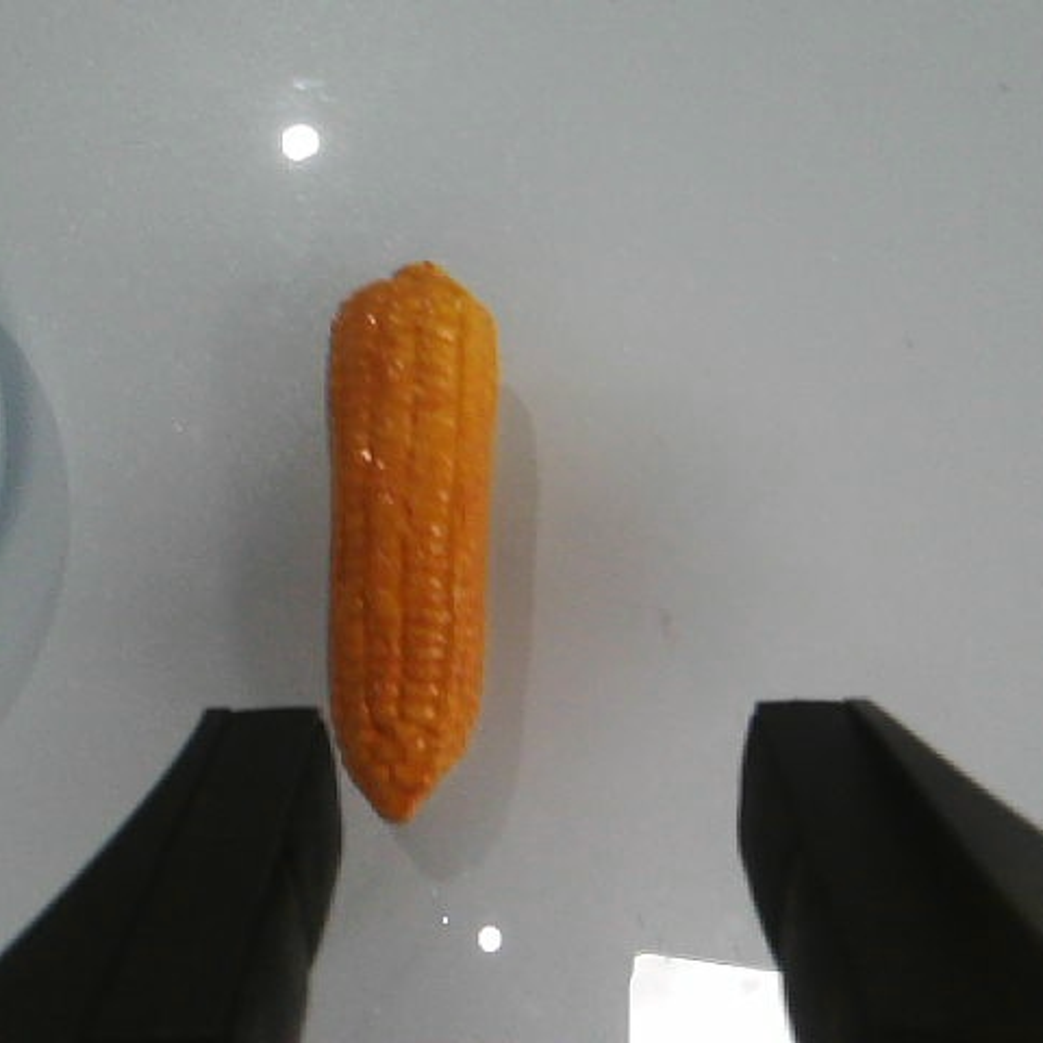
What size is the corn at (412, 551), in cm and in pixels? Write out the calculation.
True size ≈ 13.8 cm
Edges: (412, 266), (412, 815)
Size in the image = 815 - 266 = 549 px
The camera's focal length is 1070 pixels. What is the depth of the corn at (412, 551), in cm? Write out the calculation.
Distance from the camera = focal length * true size / size in the image = 1070 * 13.8 / 549 = 26.9 cm
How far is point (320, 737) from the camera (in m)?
0.104
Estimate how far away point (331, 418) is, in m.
0.270
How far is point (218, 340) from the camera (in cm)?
31.3
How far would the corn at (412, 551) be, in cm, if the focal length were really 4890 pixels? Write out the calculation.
Distance from the camera = focal length * true size / size in the image = 4890 * 13.8 / 549 = 122.9 cm
